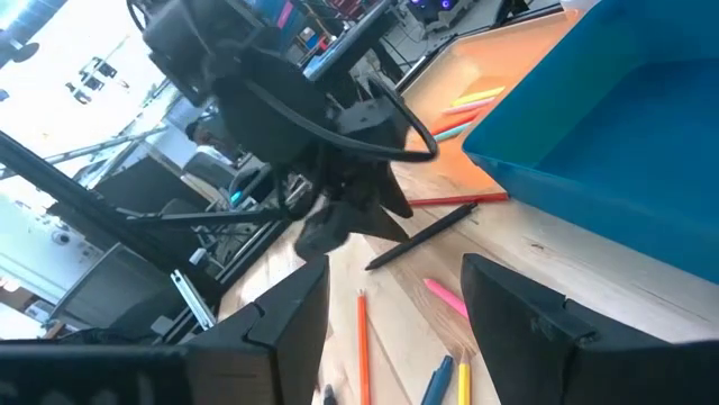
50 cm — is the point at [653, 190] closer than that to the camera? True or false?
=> true
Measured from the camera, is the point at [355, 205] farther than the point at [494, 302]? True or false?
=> true
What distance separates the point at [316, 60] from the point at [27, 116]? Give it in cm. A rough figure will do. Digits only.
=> 348
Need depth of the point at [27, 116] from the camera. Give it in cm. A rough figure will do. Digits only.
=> 327
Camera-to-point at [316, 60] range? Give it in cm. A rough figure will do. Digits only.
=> 131
